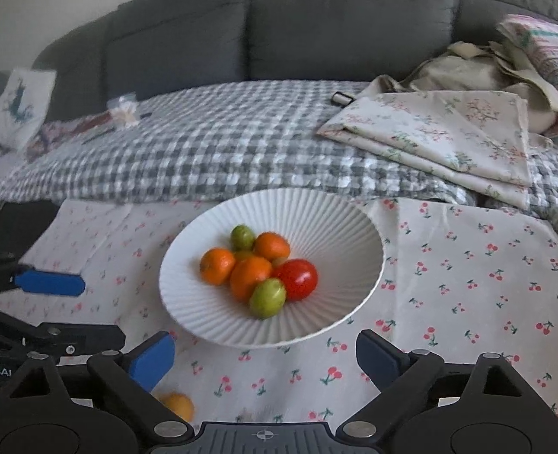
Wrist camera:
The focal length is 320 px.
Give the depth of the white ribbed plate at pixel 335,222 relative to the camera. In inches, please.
around 13.2 inches
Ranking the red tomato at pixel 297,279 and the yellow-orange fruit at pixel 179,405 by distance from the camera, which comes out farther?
the red tomato
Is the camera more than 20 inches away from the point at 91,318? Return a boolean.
false
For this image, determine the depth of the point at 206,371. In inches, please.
around 9.7 inches
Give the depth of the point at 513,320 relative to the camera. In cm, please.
around 22.1 centimetres
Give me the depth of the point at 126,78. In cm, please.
around 96.6 centimetres
